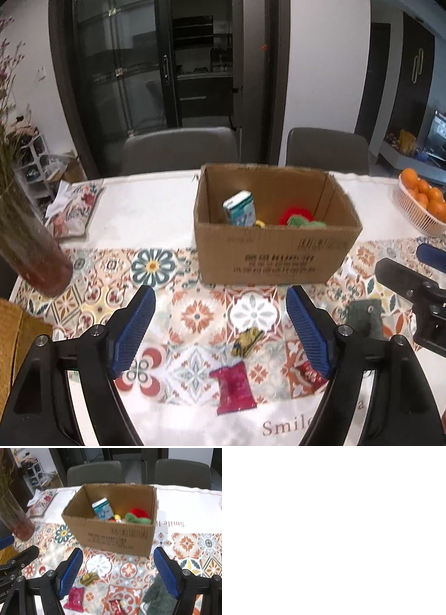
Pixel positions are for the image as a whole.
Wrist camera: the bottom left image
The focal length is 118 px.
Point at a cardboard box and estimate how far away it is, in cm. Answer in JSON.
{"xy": [116, 533], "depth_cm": 26.2}
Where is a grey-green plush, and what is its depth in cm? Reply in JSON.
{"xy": [157, 596], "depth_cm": 20.4}
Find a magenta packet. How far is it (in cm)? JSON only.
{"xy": [75, 597], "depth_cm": 24.8}
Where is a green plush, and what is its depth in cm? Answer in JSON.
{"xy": [138, 519], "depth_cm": 33.2}
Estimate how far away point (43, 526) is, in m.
0.488
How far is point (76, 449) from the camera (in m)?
1.384
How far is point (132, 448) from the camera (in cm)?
283.8
